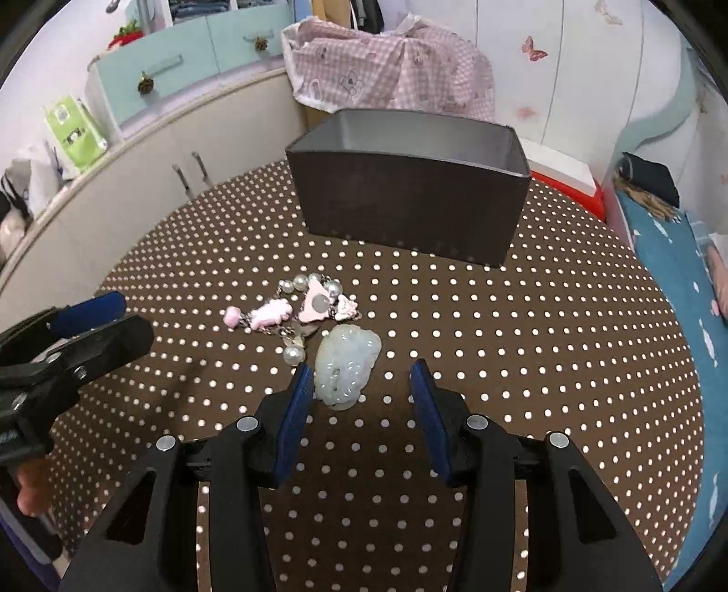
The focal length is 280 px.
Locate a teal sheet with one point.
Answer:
[674,255]

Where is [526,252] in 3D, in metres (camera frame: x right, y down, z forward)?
(0.120, -0.037, 0.174)

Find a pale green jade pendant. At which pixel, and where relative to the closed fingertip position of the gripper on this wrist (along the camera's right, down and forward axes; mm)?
(347, 362), offset (-6, -9, 4)

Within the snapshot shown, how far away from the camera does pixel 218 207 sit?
0.810 ft

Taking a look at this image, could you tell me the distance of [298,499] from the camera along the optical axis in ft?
0.336

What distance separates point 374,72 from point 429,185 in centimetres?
71.9

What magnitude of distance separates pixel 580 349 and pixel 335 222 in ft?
0.588

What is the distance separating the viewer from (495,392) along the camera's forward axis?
12.3 cm

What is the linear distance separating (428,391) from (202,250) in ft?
0.682

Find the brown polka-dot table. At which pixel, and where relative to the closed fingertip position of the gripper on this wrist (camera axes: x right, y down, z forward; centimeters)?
(523, 364), offset (8.7, -0.4, 0.0)

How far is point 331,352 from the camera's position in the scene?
0.137m

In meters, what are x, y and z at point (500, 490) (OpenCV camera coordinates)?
(0.033, 0.043, 0.049)

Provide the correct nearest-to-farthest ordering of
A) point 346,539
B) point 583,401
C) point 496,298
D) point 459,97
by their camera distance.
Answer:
point 346,539
point 583,401
point 496,298
point 459,97

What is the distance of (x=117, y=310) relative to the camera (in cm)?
13.4

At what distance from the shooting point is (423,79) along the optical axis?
0.594 metres

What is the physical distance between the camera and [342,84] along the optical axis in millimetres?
675

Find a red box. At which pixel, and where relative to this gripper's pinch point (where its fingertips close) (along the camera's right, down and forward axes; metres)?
(584, 200), offset (0.932, -0.465, 0.695)

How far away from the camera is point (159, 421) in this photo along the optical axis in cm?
12.5

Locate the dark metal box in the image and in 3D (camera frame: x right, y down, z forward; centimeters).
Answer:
(410,210), at (3.1, -5.5, 15.8)

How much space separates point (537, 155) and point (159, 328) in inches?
53.98

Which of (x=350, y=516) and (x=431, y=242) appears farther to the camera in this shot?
(x=431, y=242)

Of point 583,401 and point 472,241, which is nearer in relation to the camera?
point 583,401
